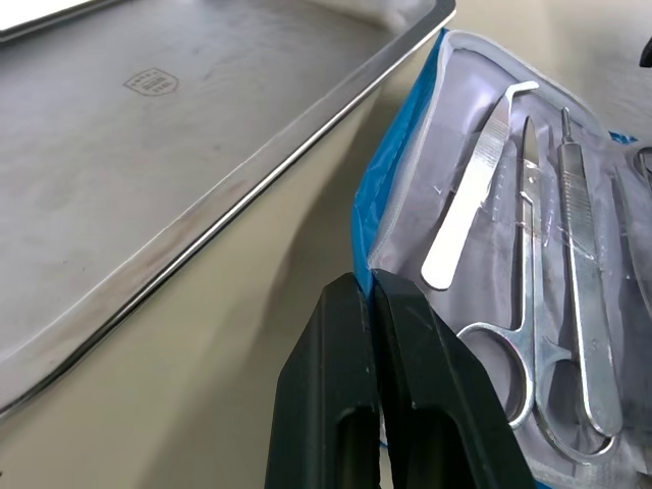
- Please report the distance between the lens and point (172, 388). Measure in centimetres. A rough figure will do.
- 10 cm
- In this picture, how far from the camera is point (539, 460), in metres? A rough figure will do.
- 0.09 m
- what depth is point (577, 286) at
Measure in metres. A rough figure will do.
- 0.12 m
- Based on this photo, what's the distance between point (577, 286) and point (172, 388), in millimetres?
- 117 mm
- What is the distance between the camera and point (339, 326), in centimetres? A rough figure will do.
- 7 cm
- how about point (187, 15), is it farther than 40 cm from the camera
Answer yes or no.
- No
